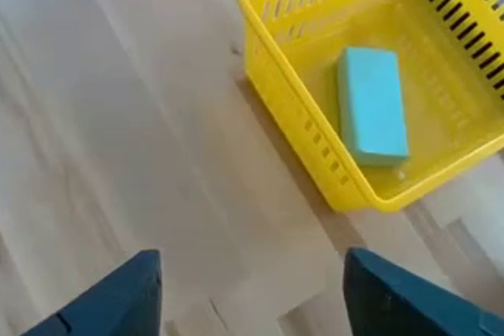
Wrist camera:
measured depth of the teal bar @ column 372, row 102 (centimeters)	25.3
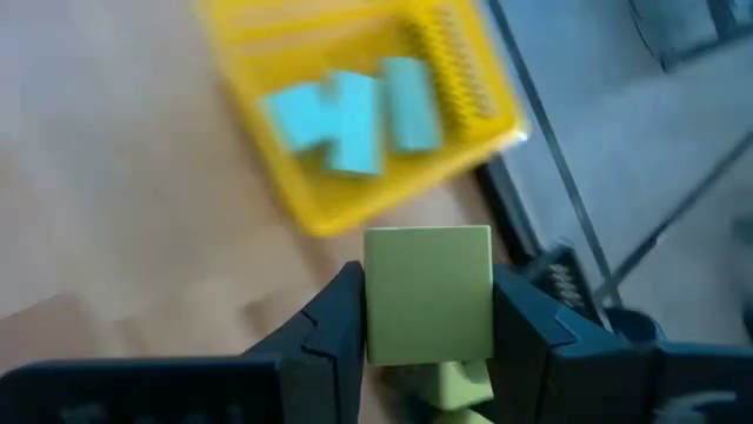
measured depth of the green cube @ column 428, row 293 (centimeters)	8.5
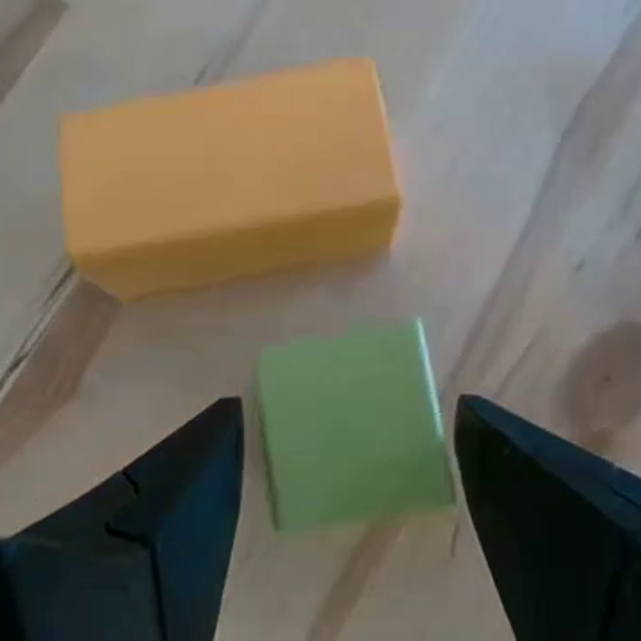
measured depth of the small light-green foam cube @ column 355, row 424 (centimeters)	9.5
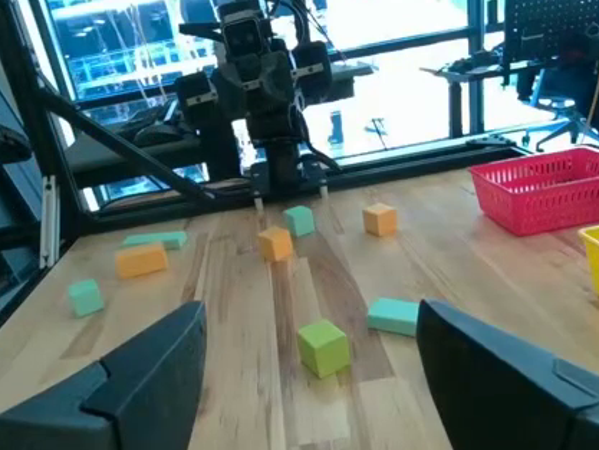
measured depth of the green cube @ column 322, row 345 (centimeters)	35.5
